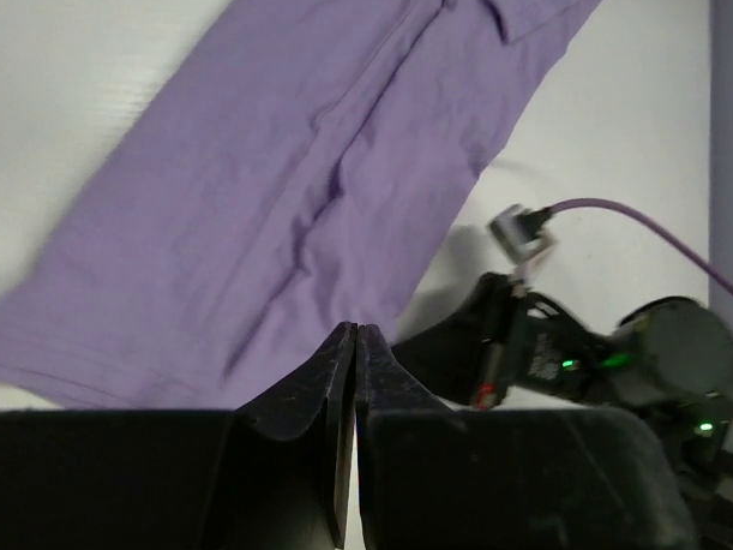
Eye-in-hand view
Looking at this photo, what's the depth of the surface at (x=226, y=298), in m? A rough figure will do. Digits only.
=> 0.31
Compute the norm of the vector from the surface at (x=292, y=64) to the surface at (x=131, y=47). Report lengths in m. A rough figure will do. Digits only.
=> 0.10
the camera and the surface at (x=292, y=64) more than 0.8 m apart?
=> no
